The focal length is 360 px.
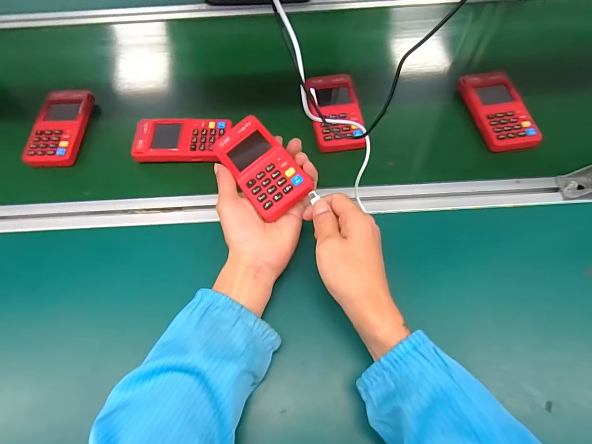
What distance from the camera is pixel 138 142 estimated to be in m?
0.50

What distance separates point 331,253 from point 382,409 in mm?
140

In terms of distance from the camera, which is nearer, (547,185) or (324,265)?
(324,265)

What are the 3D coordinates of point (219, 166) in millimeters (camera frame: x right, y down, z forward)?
(-94, -67, 436)

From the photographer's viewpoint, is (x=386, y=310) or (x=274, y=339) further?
(x=274, y=339)

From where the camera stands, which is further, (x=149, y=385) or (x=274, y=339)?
(x=274, y=339)

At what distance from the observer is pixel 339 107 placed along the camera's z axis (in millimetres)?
525

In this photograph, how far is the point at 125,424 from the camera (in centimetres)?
29.2

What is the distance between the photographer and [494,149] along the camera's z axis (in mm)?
511

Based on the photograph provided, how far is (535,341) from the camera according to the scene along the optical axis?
0.39 meters

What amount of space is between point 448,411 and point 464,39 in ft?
2.39

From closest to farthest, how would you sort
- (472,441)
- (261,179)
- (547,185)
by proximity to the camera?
(472,441), (261,179), (547,185)

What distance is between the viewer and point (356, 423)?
347 millimetres

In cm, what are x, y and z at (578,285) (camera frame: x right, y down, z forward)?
(31.2, 7.0, 41.5)

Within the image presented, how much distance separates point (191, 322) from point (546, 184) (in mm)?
467

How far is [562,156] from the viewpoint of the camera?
2.565 ft

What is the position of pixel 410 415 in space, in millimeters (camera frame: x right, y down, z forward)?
(91, 155, 294)

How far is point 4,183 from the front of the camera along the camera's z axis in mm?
1201

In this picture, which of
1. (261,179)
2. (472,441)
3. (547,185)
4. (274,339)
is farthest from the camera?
(547,185)

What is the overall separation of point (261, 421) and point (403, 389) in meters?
0.15

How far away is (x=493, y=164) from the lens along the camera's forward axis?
0.89 m

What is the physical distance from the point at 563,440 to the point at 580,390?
0.05 meters

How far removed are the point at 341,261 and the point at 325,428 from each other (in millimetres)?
165
